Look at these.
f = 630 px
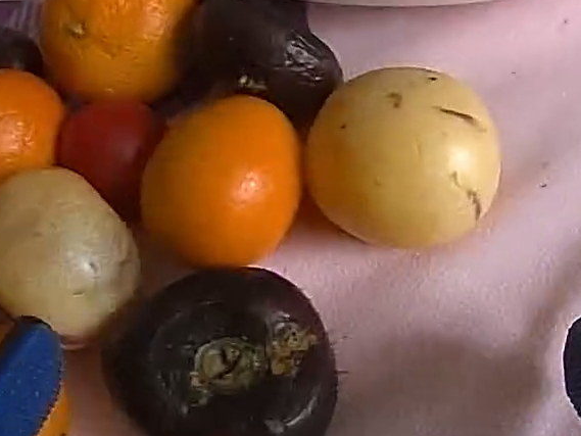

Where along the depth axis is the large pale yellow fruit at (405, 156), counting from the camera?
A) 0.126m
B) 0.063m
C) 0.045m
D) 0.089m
A
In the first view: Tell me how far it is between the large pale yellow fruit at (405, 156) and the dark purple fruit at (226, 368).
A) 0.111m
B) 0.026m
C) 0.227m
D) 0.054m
D
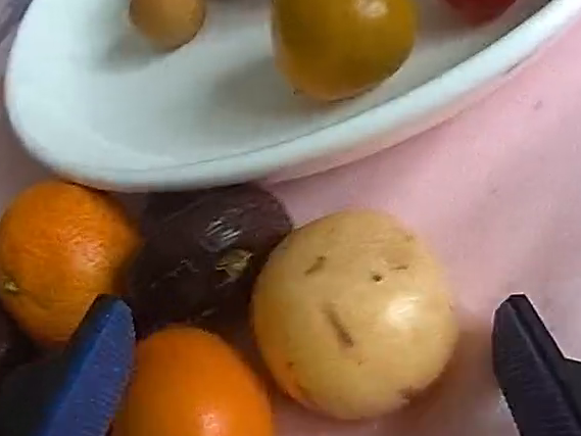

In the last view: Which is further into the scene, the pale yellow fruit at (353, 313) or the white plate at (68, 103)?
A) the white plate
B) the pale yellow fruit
A
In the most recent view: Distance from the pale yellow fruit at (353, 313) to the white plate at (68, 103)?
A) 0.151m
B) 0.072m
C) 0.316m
A
